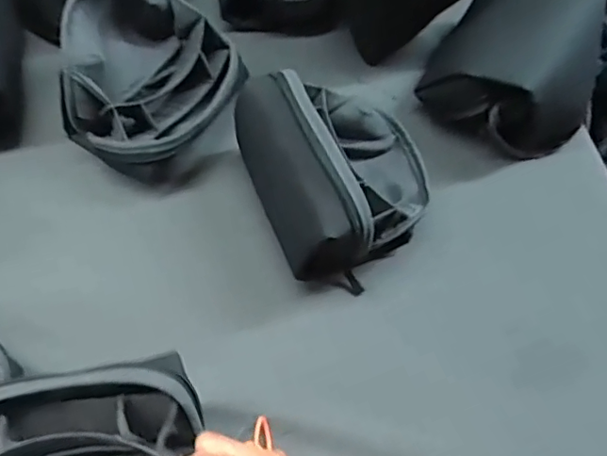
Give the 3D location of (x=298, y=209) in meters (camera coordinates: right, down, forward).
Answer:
(-0.006, -0.014, 0.453)

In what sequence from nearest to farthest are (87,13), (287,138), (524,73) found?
(287,138) < (87,13) < (524,73)

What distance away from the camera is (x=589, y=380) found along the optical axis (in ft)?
1.800

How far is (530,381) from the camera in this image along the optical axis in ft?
1.934

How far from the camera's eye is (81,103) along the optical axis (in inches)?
19.00

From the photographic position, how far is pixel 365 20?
0.628 m

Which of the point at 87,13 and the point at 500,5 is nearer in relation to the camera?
the point at 87,13

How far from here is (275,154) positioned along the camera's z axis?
1.538 feet

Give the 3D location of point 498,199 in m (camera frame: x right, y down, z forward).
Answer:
(0.182, -0.025, 0.564)

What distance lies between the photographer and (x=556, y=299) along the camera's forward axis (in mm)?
556

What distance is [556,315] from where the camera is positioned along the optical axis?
561 mm

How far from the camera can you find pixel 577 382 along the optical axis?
556mm

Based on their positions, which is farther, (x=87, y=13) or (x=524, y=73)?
(x=524, y=73)

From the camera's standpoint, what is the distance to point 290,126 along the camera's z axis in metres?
0.454

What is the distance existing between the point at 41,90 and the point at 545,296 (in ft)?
1.804

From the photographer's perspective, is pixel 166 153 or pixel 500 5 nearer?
pixel 166 153

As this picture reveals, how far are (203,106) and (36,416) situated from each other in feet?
1.017

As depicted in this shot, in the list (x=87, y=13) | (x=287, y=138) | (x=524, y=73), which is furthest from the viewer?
(x=524, y=73)

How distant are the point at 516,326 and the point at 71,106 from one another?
0.484 metres

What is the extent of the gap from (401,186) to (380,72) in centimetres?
18.1

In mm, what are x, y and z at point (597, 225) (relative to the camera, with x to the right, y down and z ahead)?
(256, 1, 531)

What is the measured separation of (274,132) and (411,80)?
0.776ft

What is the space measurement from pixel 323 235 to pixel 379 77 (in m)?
0.294
